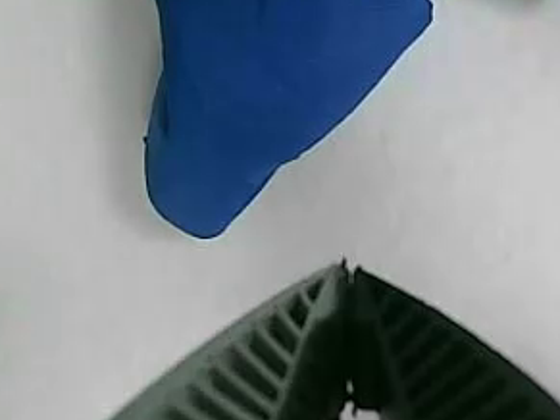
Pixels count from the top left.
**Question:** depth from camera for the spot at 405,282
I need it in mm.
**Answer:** ~294 mm

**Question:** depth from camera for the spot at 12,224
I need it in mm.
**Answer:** ~341 mm

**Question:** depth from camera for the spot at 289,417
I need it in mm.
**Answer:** ~103 mm

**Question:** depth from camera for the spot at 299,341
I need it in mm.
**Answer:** ~113 mm

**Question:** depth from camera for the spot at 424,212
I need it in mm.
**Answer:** ~290 mm

